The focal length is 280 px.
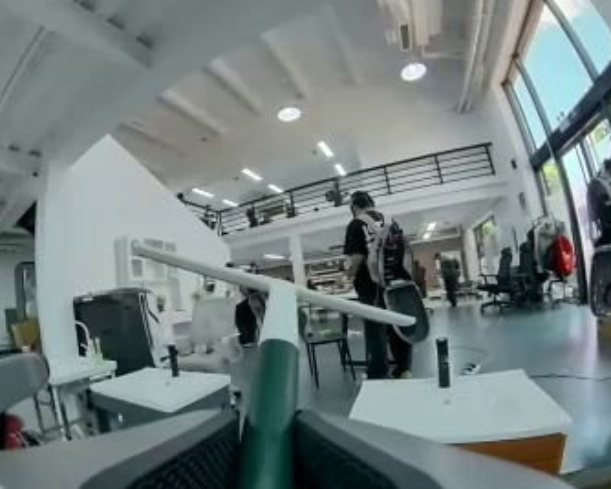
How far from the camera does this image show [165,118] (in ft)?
20.702

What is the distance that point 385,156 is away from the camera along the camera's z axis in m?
6.692

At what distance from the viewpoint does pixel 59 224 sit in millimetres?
1997

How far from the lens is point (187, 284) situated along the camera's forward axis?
4.388m

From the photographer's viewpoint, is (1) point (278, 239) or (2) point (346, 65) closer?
(2) point (346, 65)

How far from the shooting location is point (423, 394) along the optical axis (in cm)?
83.1

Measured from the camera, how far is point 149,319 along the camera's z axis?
7.430ft

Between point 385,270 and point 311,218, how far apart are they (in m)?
5.227

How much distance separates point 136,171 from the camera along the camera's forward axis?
12.988 feet

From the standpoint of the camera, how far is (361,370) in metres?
2.533

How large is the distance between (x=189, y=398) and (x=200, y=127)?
297.92 inches

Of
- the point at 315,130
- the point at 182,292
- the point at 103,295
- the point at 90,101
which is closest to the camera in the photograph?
the point at 90,101

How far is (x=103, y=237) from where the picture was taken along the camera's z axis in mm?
3106

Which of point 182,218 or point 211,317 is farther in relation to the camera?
point 182,218

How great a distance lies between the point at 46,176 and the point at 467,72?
6.774m

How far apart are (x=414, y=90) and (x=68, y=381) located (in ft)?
26.327

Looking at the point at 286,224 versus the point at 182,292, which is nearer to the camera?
the point at 182,292

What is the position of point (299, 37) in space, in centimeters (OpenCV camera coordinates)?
(-3.2, -417.7, 497.2)

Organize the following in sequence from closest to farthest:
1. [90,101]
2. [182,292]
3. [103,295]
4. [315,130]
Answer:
1. [90,101]
2. [103,295]
3. [182,292]
4. [315,130]

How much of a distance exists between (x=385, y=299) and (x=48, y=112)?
123.30 inches

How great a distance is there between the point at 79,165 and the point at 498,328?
5.858 meters

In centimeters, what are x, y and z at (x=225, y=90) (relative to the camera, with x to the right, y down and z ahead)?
(-182.7, -376.1, 612.3)

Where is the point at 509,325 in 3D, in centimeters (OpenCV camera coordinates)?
(277.1, 100.2, 322.5)
